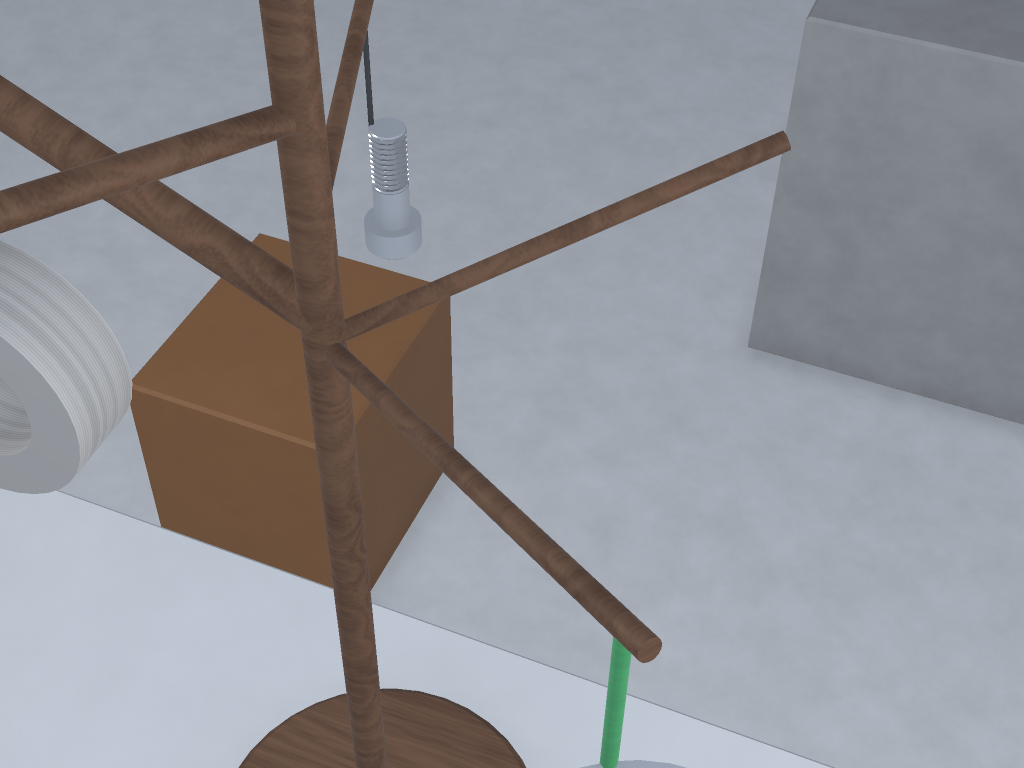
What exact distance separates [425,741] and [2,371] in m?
0.352

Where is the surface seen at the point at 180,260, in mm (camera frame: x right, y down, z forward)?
(-508, -189, 2174)

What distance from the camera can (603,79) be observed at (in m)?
2.545

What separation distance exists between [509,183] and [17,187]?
207.4 centimetres

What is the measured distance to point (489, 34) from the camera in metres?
2.649

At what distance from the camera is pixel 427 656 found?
62.9 centimetres

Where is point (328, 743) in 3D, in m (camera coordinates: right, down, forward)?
(-0.075, 0.148, 0.582)

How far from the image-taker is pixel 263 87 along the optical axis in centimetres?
251.4

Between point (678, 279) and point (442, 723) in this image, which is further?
point (678, 279)

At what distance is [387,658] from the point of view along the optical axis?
62.8cm

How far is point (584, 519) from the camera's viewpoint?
1.818m

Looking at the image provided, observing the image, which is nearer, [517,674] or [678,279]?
[517,674]

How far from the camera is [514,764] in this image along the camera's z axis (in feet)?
1.889

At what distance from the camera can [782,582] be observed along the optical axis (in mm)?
1750

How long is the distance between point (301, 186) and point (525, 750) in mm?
337

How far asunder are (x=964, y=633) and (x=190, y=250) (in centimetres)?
151.4

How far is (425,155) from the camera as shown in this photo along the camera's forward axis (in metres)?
2.375

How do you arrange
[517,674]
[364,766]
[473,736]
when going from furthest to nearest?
[517,674] > [473,736] > [364,766]

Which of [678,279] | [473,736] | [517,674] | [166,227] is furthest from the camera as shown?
[678,279]

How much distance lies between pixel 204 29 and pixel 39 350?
2519 millimetres

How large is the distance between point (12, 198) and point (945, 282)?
5.595ft

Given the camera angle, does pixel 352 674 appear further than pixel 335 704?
No

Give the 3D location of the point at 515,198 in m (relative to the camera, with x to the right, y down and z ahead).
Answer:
(0.006, -0.300, 2.294)
